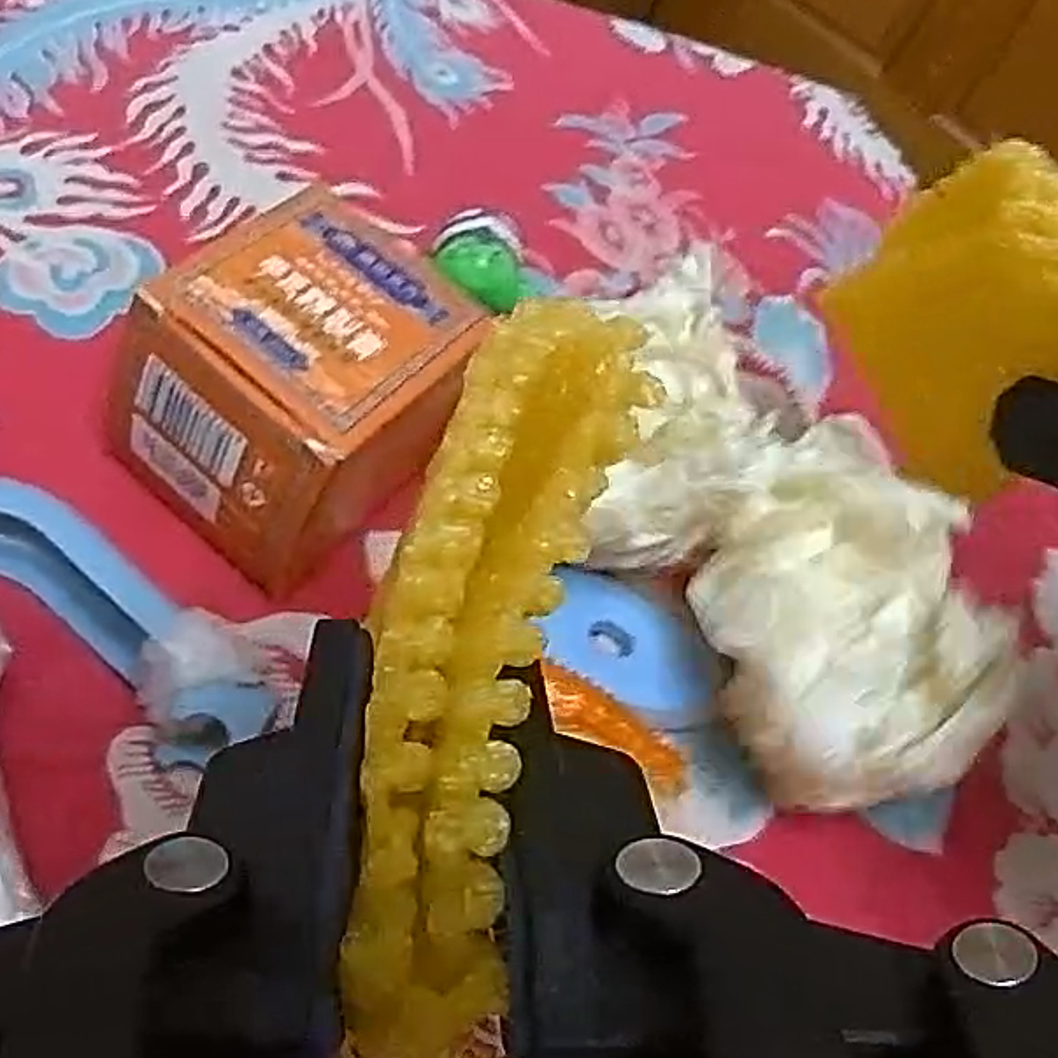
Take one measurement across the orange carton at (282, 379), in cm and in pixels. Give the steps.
Actual size ≈ 6.3 cm
Endpoints: (165, 500), (411, 247)
Size in pixels = √((411 − 165)² + (500 − 247)²) = 353 px
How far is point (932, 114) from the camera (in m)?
1.41
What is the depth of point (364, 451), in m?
0.17
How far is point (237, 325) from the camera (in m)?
0.17
